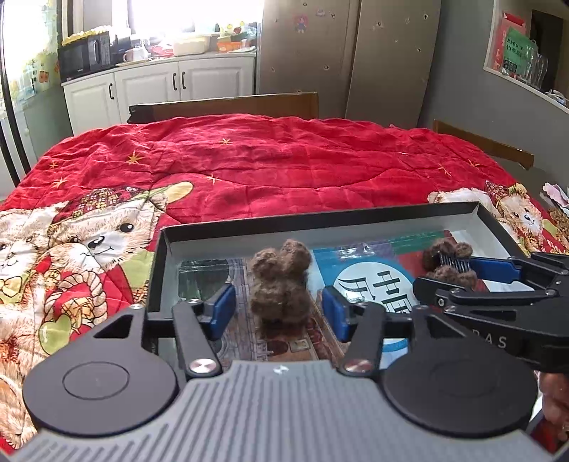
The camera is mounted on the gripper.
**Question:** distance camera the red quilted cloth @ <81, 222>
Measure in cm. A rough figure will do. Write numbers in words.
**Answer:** twenty-two centimetres

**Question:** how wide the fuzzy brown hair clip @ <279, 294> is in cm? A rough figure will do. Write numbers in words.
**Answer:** three centimetres

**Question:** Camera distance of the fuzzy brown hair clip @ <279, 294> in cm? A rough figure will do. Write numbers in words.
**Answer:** thirteen centimetres

